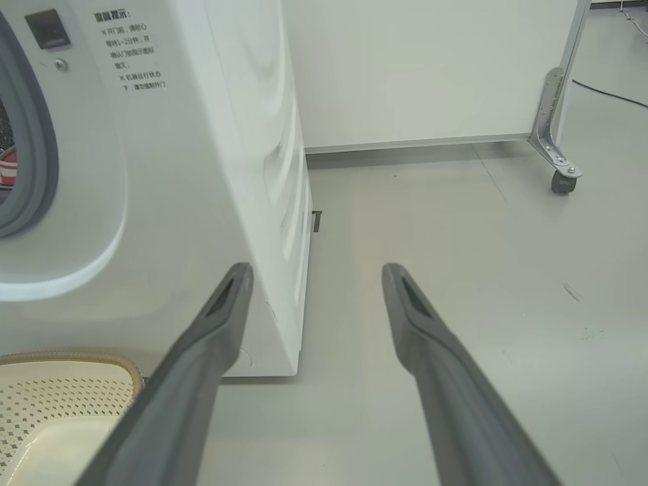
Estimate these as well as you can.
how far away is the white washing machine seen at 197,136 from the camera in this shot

Roughly 23.6 cm

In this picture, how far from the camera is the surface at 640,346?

Roughly 49.5 cm

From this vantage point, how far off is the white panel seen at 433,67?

Roughly 77.1 cm

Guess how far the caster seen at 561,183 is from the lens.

Roughly 77.9 cm

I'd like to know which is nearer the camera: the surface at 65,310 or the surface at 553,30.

The surface at 65,310

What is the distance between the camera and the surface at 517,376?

Roughly 47.6 cm

